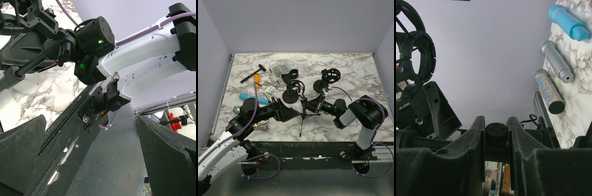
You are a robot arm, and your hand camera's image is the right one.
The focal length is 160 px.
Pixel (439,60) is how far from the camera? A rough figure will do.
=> 72 cm
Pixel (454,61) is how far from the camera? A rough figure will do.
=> 72 cm
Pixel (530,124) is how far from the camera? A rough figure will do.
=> 74 cm
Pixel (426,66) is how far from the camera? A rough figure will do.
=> 33 cm
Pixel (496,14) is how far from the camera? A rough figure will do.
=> 62 cm
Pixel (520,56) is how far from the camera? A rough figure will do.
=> 68 cm
